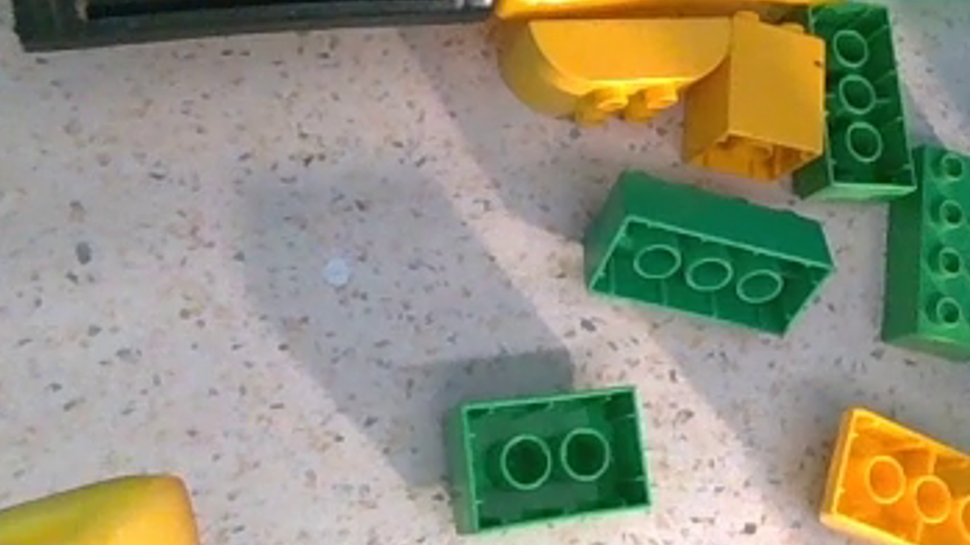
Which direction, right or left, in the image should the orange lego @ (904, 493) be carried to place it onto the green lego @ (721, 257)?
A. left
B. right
A. left
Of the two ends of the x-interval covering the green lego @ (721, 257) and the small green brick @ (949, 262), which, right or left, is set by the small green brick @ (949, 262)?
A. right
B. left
A. right
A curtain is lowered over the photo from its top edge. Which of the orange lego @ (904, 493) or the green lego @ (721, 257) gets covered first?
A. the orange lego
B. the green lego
B. the green lego
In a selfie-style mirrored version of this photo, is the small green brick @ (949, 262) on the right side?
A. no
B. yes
A. no
